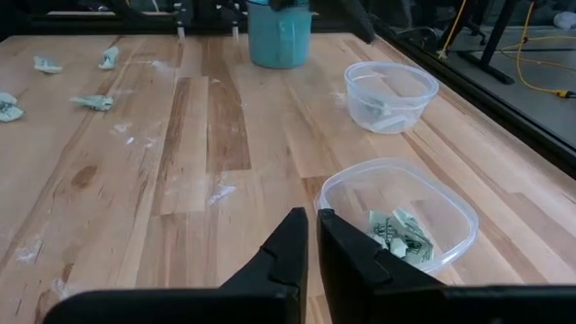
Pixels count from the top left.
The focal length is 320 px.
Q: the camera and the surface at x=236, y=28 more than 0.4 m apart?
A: Yes.
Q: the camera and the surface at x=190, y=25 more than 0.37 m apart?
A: Yes.
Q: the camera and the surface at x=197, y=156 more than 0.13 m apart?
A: Yes.
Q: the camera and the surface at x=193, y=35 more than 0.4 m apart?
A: Yes.
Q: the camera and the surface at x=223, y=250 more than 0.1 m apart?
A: Yes.
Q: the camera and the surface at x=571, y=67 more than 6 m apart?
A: No.
